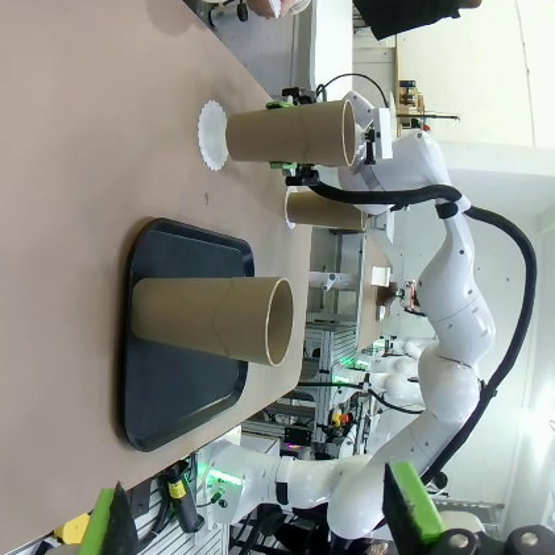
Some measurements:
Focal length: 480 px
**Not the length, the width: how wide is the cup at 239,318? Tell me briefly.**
0.071 metres

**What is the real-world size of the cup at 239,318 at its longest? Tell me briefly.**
I'd put the cup at 239,318 at 0.167 metres.

